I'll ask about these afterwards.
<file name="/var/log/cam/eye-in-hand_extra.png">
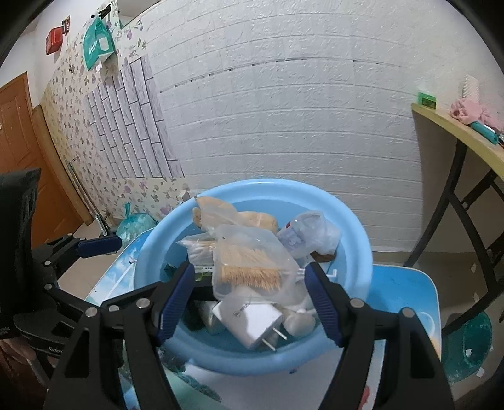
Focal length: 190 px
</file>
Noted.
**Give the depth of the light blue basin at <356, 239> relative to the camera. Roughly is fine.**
~173 mm

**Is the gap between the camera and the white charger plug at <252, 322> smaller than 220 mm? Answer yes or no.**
yes

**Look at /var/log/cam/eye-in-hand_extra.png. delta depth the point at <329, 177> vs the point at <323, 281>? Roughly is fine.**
~539 mm

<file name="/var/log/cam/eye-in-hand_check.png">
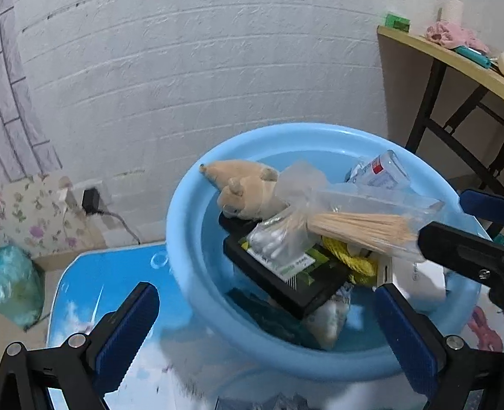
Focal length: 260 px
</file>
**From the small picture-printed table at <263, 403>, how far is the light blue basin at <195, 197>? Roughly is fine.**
~176 mm

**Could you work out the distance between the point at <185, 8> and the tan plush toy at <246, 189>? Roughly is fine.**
~472 mm

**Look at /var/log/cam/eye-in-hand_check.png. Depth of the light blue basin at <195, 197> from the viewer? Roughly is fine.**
~209 mm

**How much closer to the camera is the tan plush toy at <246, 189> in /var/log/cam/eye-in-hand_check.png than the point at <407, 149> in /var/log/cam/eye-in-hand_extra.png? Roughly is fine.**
249 mm

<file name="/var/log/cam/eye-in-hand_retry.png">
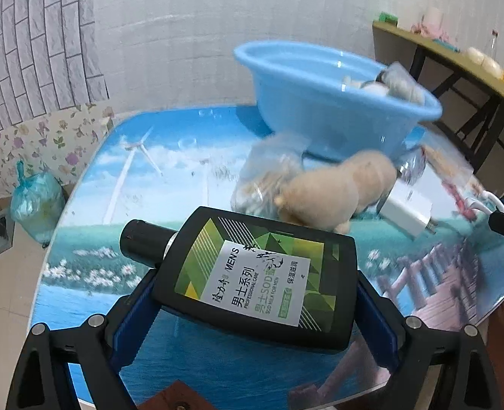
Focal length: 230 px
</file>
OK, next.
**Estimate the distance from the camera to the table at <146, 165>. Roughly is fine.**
~221 mm

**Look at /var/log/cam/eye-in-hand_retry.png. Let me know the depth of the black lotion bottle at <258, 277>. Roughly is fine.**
~92 mm

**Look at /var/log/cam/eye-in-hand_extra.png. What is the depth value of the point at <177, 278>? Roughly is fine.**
~94 mm

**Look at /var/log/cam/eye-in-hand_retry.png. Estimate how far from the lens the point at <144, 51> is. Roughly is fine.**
~532 mm

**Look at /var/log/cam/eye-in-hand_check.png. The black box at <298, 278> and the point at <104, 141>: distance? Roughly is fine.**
~620 mm

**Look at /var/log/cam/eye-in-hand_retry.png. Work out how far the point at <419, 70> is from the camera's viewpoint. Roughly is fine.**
~557 mm

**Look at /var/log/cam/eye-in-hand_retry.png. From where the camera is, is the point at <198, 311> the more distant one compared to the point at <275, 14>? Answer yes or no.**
no

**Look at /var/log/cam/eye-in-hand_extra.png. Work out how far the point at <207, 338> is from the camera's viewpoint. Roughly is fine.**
~175 mm

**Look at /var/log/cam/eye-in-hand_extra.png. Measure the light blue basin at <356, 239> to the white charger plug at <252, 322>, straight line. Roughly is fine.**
~127 mm

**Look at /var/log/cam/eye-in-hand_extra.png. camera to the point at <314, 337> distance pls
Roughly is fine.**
~111 mm

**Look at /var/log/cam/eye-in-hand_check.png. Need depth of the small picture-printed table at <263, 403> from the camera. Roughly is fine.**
~164 mm

